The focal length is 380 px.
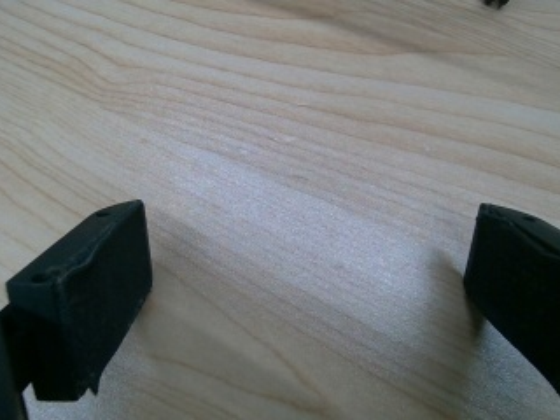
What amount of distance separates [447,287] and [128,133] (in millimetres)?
106

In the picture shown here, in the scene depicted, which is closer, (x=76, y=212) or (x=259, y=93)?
(x=76, y=212)

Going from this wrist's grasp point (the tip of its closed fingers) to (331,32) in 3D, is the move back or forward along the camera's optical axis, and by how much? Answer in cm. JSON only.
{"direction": "forward", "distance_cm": 3.1}

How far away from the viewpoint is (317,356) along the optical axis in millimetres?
93

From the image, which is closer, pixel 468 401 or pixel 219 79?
pixel 468 401

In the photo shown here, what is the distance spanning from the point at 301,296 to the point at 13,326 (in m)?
0.062

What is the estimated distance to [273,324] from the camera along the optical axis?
0.096 meters

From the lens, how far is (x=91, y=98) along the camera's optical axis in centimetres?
12.8

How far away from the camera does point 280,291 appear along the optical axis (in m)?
0.100

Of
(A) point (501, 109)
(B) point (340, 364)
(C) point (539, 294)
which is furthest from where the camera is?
(A) point (501, 109)

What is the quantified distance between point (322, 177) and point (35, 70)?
0.110 metres

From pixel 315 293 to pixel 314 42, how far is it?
94 millimetres

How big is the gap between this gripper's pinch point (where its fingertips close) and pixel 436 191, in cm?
4.1

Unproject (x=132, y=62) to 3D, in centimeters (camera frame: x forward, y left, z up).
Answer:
(13.6, 5.3, 5.3)

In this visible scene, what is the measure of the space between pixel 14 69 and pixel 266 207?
10.7cm

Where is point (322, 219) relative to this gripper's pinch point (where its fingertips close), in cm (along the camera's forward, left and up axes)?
(-0.3, -0.5, 0.4)

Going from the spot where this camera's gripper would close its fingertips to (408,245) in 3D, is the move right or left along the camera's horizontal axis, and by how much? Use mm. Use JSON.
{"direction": "right", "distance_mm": 28}

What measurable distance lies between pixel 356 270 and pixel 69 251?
0.069 metres

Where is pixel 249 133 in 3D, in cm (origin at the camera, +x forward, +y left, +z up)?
(12.2, 1.0, 2.4)

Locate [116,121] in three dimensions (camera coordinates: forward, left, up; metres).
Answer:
(0.124, 0.054, 0.029)

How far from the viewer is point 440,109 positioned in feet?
0.419

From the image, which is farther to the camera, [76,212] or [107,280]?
[76,212]

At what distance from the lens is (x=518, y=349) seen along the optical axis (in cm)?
7.5

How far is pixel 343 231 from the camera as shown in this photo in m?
0.107

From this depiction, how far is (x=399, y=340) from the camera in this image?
0.095 metres

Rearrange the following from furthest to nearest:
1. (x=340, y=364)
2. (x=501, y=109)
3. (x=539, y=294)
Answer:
(x=501, y=109)
(x=340, y=364)
(x=539, y=294)

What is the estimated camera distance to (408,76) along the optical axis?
134 millimetres
